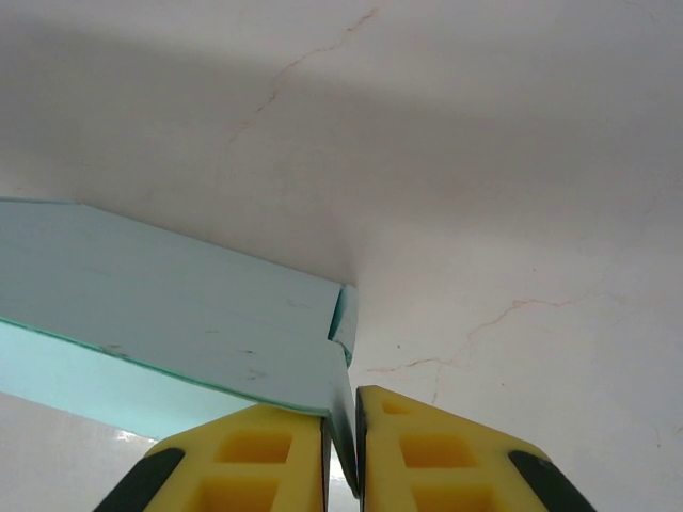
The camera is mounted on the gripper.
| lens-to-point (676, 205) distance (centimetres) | 21 |
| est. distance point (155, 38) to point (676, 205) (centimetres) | 28 |
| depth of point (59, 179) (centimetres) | 22 |
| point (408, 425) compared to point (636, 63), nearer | point (408, 425) |
